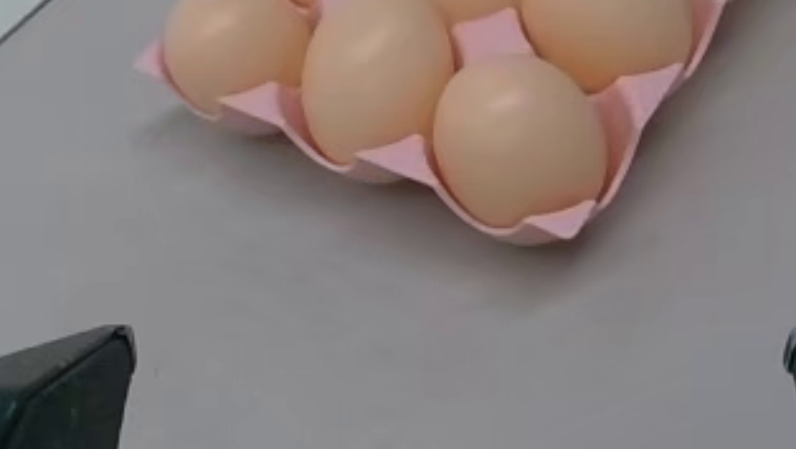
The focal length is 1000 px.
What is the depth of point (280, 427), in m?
0.219
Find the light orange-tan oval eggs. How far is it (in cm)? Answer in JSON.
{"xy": [518, 135], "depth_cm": 22.0}
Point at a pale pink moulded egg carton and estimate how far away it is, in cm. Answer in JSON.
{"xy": [632, 97], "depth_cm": 22.9}
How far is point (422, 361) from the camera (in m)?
0.224
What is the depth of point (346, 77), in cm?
23.6
